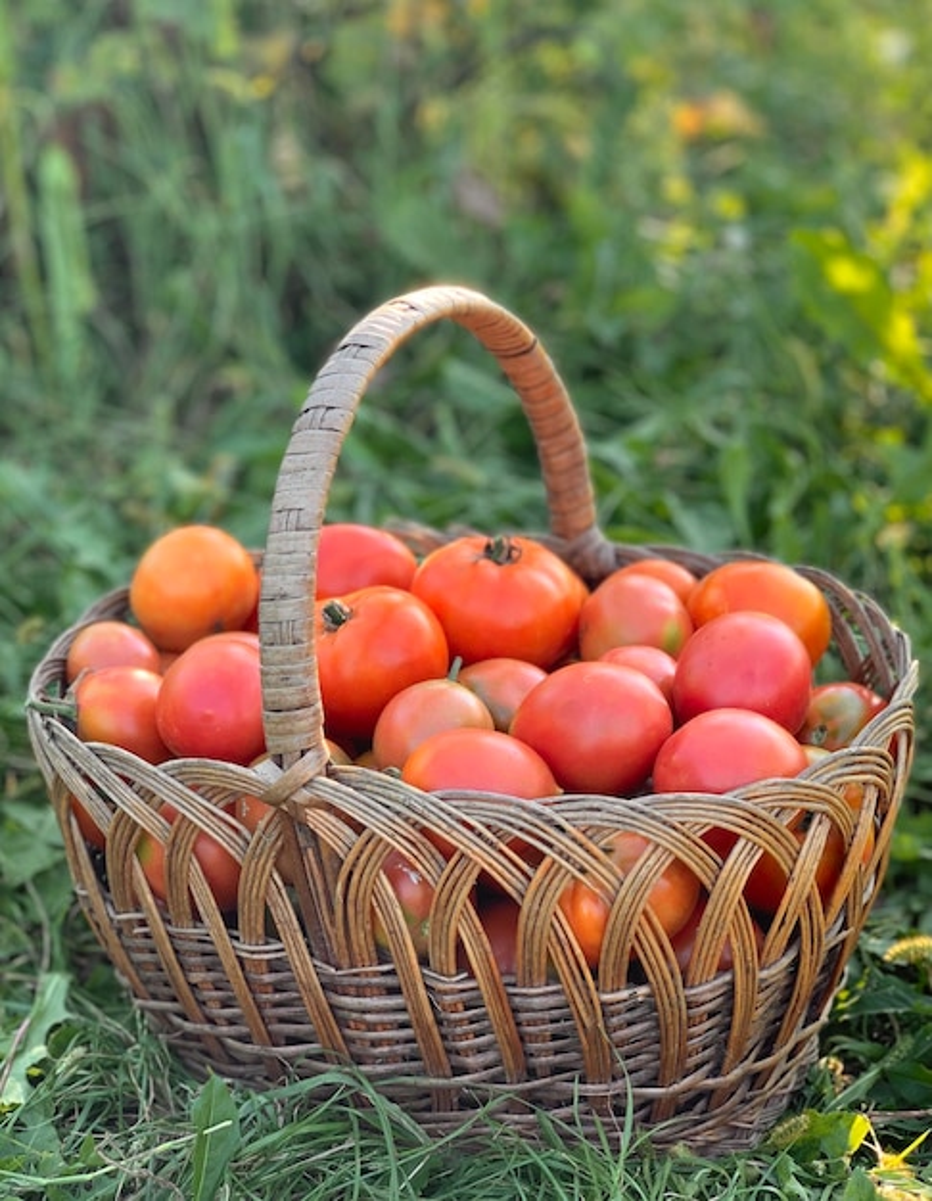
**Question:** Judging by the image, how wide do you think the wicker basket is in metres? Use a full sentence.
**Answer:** The span of the wicker basket from edge to edge is 0.342 meters.

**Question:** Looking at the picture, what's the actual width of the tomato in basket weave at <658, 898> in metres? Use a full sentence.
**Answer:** The width across the tomato in basket weave at <658, 898> works out to 0.054 meters.

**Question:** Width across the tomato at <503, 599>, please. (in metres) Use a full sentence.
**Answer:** The real-world width of the tomato at <503, 599> is close to 0.079 meters.

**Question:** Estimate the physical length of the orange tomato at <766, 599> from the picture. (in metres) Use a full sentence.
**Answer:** Measured end to end, the orange tomato at <766, 599> is approximately 0.063 meters.

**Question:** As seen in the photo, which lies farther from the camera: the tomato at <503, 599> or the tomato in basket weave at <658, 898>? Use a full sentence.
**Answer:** Comparing how far the tomato at <503, 599> and the tomato in basket weave at <658, 898> are from the camera, the farther is the tomato.

